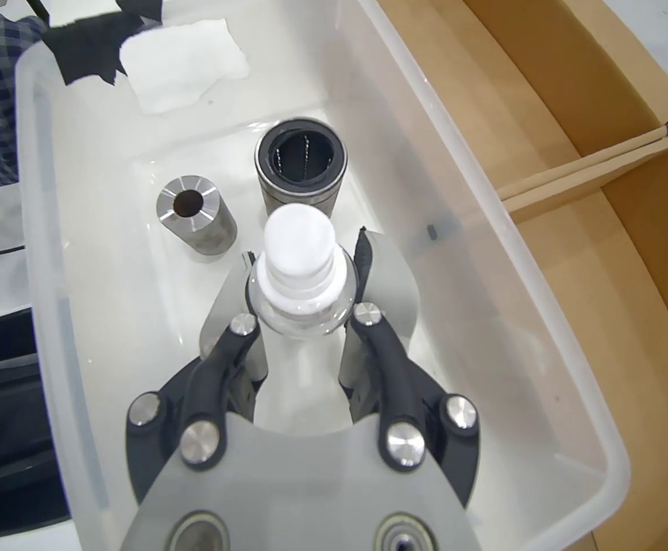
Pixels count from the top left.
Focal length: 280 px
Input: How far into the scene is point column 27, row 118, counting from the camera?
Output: 10.7 cm
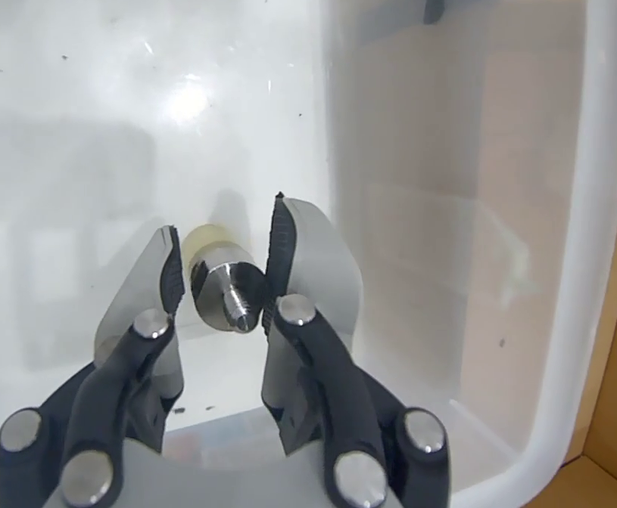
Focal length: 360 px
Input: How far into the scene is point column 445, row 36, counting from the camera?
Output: 9.8 cm
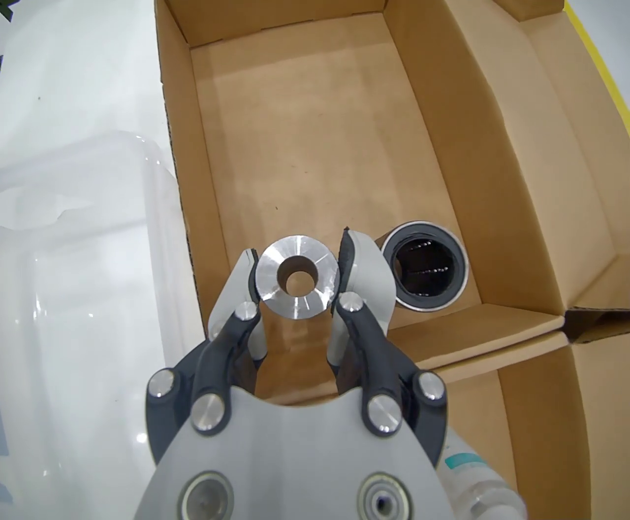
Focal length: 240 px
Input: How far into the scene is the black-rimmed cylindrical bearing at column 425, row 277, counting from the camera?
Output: 15.6 cm
